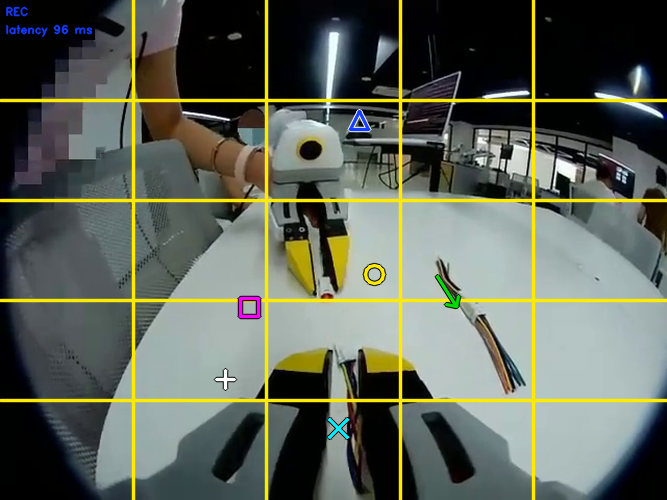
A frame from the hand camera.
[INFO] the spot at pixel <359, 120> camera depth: 5412mm.
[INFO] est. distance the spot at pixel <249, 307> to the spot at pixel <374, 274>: 119mm.
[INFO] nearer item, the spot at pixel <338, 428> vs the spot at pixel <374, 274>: The spot at pixel <338, 428>.
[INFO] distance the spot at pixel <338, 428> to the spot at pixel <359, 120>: 6613mm.
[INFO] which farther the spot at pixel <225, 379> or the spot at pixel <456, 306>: The spot at pixel <456, 306>.
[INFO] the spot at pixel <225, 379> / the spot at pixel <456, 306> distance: 181mm.
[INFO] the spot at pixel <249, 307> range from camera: 162mm.
